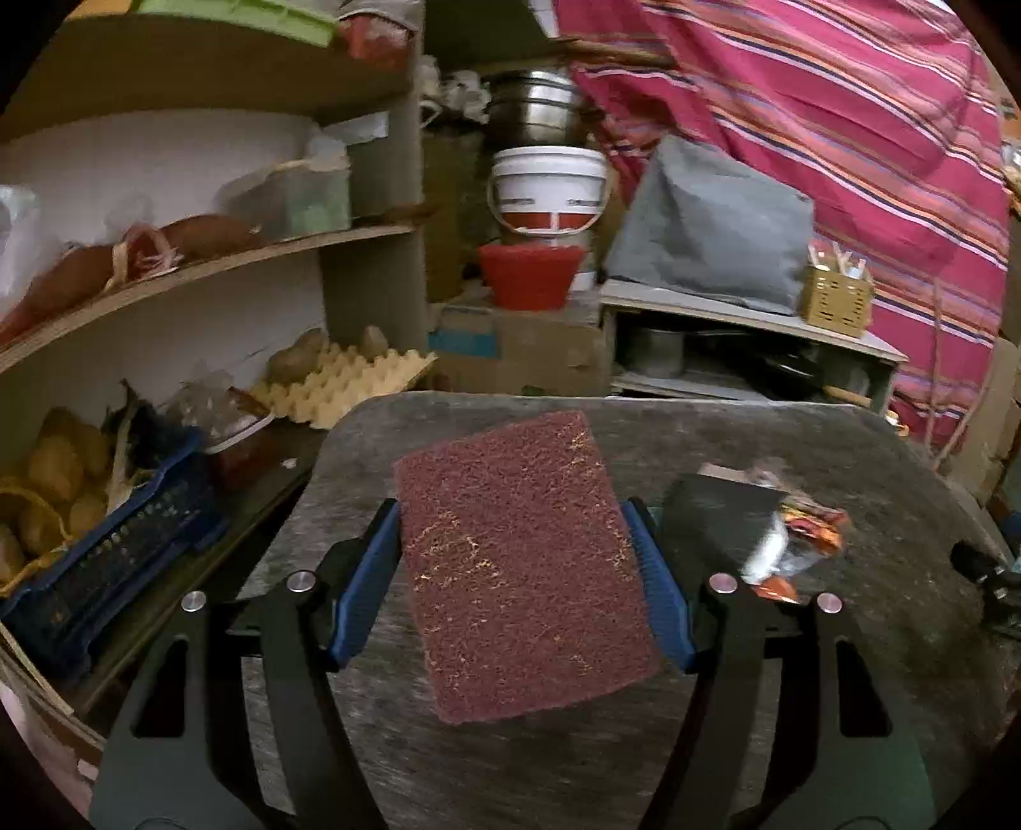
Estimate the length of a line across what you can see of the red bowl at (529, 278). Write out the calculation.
Real span ≈ 17.7 cm
Edge pixels: (484, 276), (573, 276)
Apparent span = 573 - 484 = 89 px
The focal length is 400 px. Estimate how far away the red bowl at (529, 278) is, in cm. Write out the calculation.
Distance = focal length · real span / apparent span = 400 · 17.7 / 89 = 79.6 cm
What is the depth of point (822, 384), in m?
0.680
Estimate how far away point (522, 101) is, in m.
0.736
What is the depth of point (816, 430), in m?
0.374
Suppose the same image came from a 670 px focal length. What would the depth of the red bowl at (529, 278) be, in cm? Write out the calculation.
Distance = focal length · real span / apparent span = 670 · 17.7 / 89 = 133.2 cm
